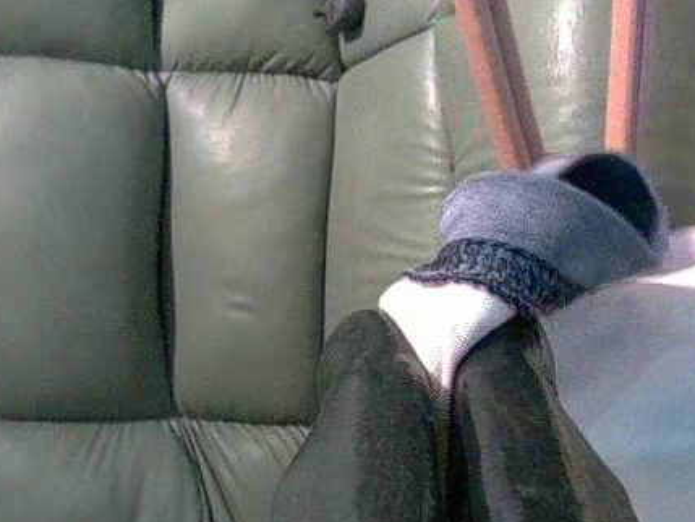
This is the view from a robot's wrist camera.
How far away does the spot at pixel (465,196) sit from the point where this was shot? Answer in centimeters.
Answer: 8.8 centimeters from the camera.
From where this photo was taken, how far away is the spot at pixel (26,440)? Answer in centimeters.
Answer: Approximately 93.3 centimeters.
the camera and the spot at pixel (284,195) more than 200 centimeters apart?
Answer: no
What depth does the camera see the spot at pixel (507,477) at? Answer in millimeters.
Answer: I'd estimate 59 millimeters.
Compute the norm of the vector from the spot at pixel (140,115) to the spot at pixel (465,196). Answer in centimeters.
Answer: About 94.9 centimeters, straight-line.
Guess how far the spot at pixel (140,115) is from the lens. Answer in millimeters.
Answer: I'd estimate 962 millimeters.
